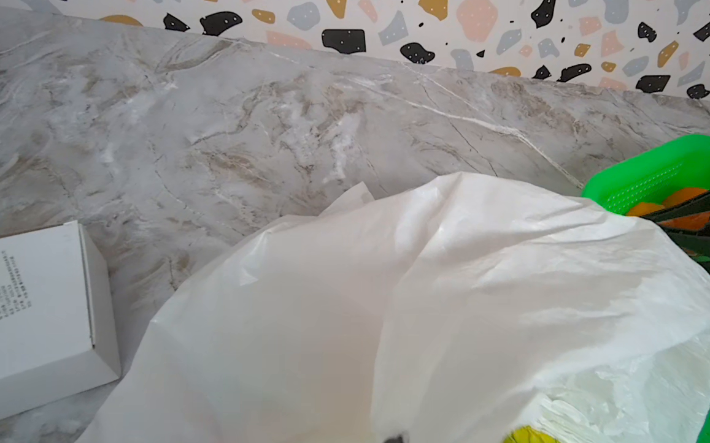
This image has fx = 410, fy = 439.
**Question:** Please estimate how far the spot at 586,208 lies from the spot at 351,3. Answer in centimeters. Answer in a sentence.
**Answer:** The segment joining the spot at 586,208 and the spot at 351,3 has a length of 43.3cm.

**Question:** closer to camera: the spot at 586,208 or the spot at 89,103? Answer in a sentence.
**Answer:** In this photo, of the spot at 586,208 and the spot at 89,103, the one closer to the camera is the spot at 586,208.

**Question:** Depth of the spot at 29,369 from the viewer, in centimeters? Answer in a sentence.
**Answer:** Measured from the camera, the spot at 29,369 is 25.3cm away.

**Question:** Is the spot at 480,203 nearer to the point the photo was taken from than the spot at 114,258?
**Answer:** Yes

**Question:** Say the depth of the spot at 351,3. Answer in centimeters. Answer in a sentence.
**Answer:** Judging by eye, the spot at 351,3 is 51.8cm from the camera.

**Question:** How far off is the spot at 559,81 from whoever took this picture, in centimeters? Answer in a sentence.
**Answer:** The camera is separated from the spot at 559,81 by 57.9cm.

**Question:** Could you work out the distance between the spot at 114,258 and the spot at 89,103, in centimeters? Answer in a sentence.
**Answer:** The segment joining the spot at 114,258 and the spot at 89,103 has a length of 17.0cm.

